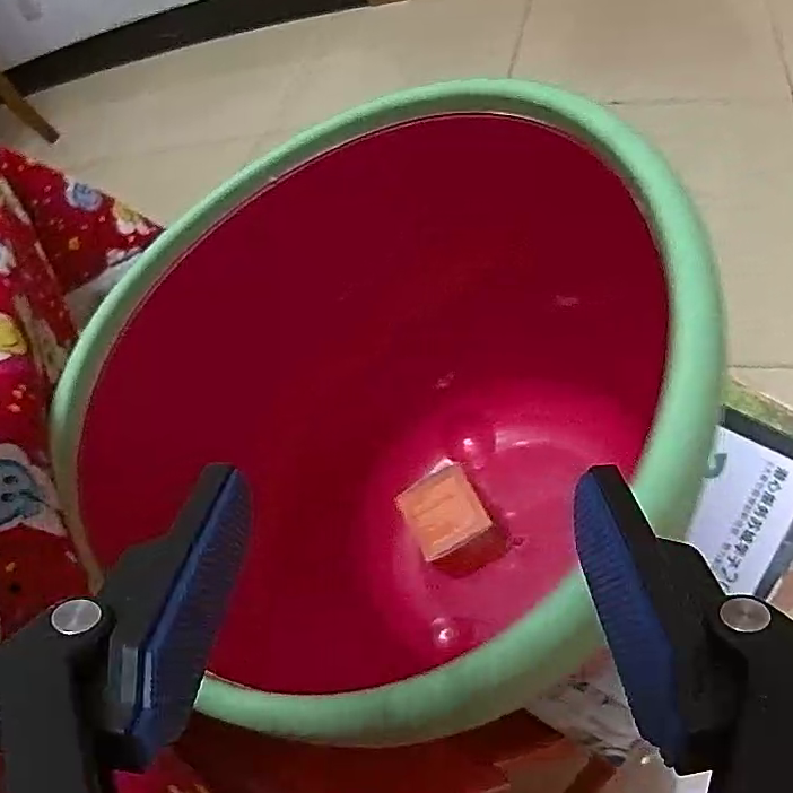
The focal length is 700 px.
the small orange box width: 44 millimetres
